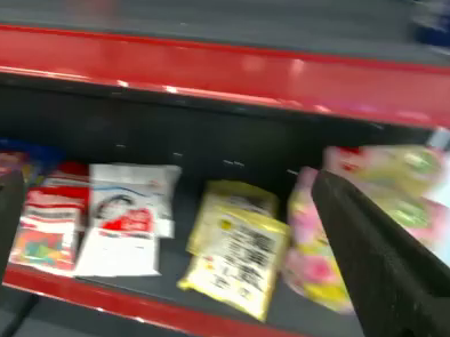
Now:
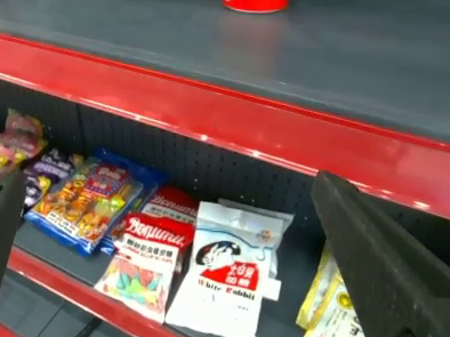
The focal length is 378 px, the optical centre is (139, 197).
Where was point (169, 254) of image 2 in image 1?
[69, 214]
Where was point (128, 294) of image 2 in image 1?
[38, 258]
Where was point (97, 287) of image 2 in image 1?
[10, 259]
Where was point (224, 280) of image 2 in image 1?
[121, 227]
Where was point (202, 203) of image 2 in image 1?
[94, 166]
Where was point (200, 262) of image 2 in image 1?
[98, 216]
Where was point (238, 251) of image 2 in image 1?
[131, 202]
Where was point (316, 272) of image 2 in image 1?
[199, 207]
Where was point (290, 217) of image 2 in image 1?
[176, 168]
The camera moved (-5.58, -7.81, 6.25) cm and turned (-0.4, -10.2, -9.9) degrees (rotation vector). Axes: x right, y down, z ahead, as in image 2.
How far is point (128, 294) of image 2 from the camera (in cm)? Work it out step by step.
Match in image 1: (38, 258)
Lens distortion: small
With the camera's turn undone = (38, 258) rotated by (0.4, 10.2, 9.9) degrees = (99, 241)
Parallax in y = 241 − 294 = -53 px
Pixels from centre = 241 − 197 = 44 px
Depth = (focal length × move down − pixels from centre × move ahead) ÷ parallax = (378 × (-7.81) − 44 × 6.25) ÷ (-53) = (-2952.18 − 275) ÷ (-53) = -3227.18 ÷ (-53) = 60.9 cm
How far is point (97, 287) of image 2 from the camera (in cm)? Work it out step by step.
Match in image 1: (10, 259)
Lens distortion: small
With the camera's turn undone = (10, 259) rotated by (0.4, 10.2, 9.9) degrees = (73, 237)
Parallax in y = 237 − 287 = -50 px
Pixels from centre = 237 − 197 = 40 px
Depth = (focal length × move down − pixels from centre × move ahead) ÷ parallax = (378 × (-7.81) − 40 × 6.25) ÷ (-50) = (-2952.18 − 250) ÷ (-50) = -3202.18 ÷ (-50) = 64.0 cm
